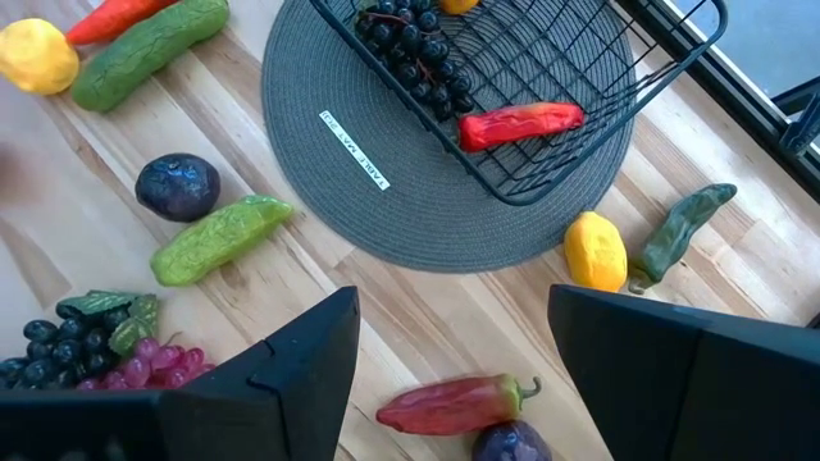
> From the viewpoint of someone looking out from the camera, is the lemon at (593, 250) on their right or left?
Right
> If the camera were level and pointing due north, would the dark green pepper at (687, 229) be toward the east or west?
East
> Would the dark green pepper at (687, 229) be cut away before the middle if you cropped the photo bit by bit from its left side?
No
